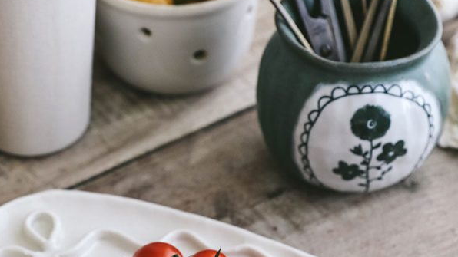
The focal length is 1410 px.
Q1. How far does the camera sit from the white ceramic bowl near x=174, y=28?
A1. Somewhere near 89.9 cm.

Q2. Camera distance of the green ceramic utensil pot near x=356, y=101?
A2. The depth is 80.8 cm.

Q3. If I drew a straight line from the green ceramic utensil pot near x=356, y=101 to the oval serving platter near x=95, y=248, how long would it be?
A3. It comes to 17.7 cm.

